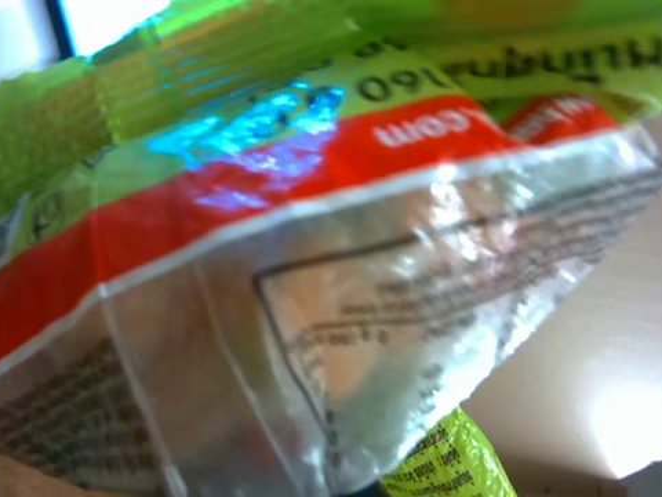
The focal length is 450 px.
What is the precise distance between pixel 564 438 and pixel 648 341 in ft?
0.784

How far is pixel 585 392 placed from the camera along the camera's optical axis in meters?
0.511

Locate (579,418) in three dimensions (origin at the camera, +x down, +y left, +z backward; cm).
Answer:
(20.6, -30.0, -56.6)

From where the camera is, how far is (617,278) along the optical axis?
1.158 ft

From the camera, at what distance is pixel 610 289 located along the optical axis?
0.364m

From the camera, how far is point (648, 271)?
350 mm

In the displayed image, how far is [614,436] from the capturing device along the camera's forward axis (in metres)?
0.623

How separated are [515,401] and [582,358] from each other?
93 millimetres

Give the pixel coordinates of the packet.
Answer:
(271,249)

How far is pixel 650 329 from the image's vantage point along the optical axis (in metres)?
0.416

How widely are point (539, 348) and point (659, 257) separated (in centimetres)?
13.2

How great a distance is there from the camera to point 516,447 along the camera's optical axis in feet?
2.028

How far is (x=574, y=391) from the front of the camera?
506 mm

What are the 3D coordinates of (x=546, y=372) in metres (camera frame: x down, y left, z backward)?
(0.124, -0.215, -0.467)
